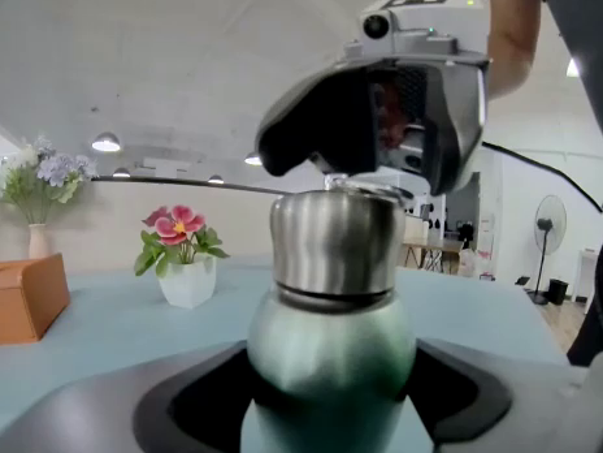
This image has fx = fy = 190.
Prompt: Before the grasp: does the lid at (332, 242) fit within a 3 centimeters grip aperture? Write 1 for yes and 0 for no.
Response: 0

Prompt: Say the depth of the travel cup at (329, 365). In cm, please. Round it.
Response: 7 centimeters

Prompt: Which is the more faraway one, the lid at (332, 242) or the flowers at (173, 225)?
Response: The flowers

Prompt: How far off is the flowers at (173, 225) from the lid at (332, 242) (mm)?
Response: 259 millimeters

